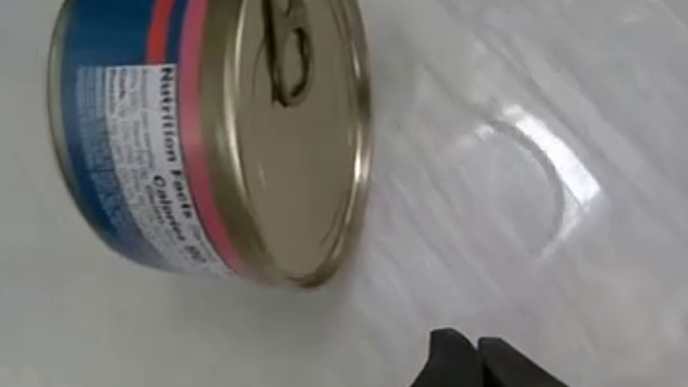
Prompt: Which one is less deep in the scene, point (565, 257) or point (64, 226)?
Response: Point (565, 257)

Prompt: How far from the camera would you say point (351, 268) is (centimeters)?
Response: Approximately 19.0 cm

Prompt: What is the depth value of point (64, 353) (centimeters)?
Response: Approximately 20.3 cm

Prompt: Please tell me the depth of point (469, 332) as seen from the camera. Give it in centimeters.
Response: Approximately 17.8 cm

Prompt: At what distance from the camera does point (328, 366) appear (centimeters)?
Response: Approximately 18.4 cm

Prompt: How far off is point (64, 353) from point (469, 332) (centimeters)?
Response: Approximately 12.7 cm

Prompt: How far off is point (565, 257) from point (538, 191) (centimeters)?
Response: Approximately 2.1 cm

